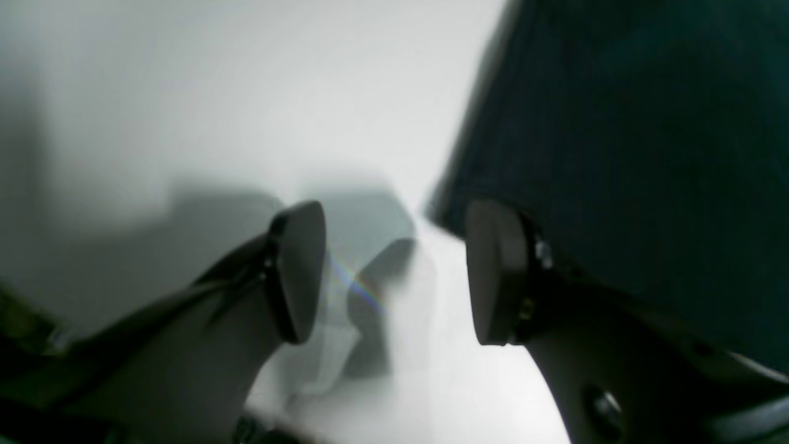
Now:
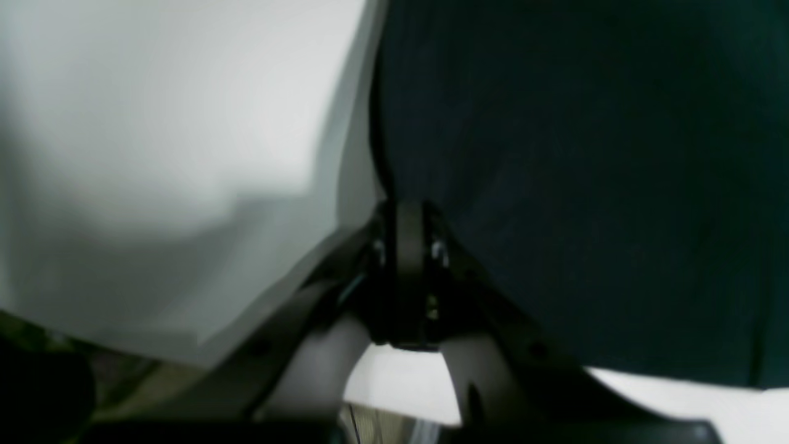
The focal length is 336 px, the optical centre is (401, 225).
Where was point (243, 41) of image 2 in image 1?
[355, 110]
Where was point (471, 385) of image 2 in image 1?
on the gripper
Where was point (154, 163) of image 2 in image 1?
[259, 209]
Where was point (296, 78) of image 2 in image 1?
[398, 147]
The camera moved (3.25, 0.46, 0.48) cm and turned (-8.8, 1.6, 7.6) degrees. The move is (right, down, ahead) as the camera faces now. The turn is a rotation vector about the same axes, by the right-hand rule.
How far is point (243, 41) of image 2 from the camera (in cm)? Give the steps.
Match in image 1: (355, 110)
Lens distortion: small
With the camera's turn undone = (355, 110) rotated by (8.8, -1.6, -7.6) degrees = (323, 57)
Parallax in x = 323 − 243 = 80 px
Pixels from centre = 323 − 401 = -78 px
Depth = (focal length × move right − pixels from centre × move ahead) / parallax = (336 × 3.25 − (-78) × 0.48) / 80 = (1092 − (-37.44)) / 80 = 1129.44 / 80 = 14.1 cm
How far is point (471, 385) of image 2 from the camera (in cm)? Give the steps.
Match in image 1: it moves with the camera, so can't triangulate
Depth ≈ 7.5 cm
